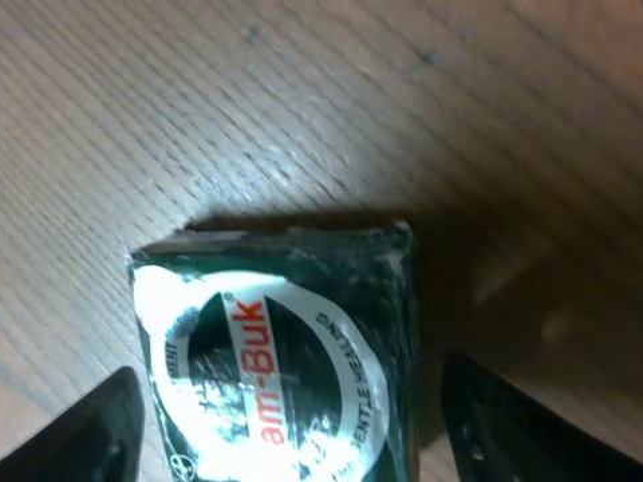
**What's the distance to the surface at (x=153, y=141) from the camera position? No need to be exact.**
11 centimetres

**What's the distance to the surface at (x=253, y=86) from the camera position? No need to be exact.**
10 centimetres

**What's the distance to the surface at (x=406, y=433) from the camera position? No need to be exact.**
9 centimetres

